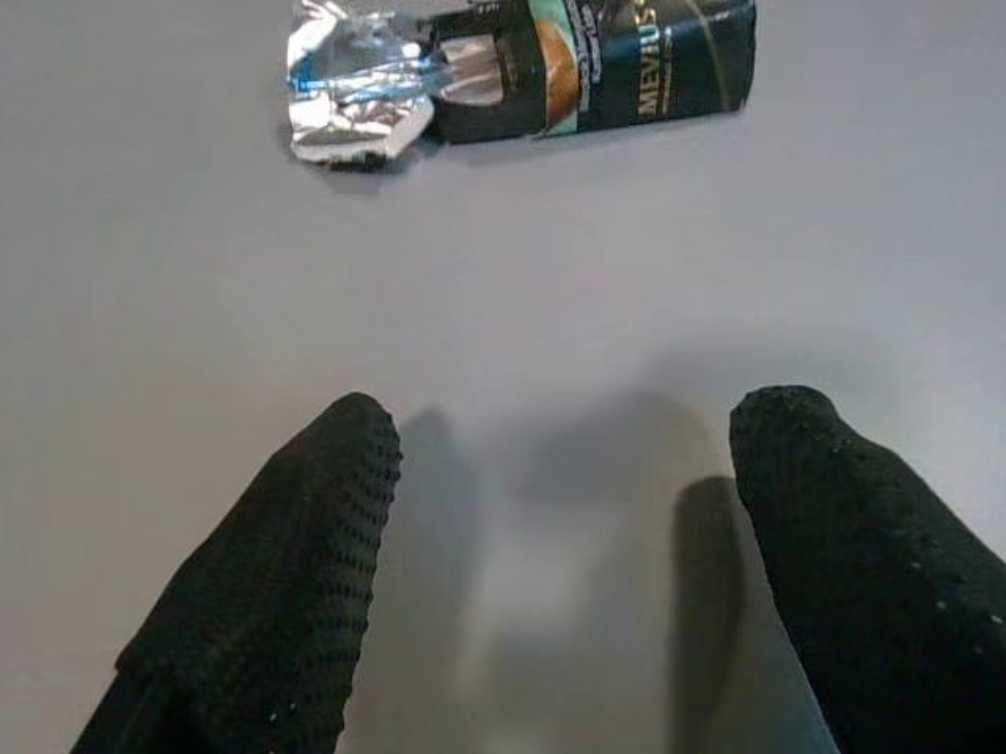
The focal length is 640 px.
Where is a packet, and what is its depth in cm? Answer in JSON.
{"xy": [519, 69], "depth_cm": 16.1}
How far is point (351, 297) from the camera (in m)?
0.140
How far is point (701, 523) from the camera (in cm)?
10.5
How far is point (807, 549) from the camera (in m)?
0.075
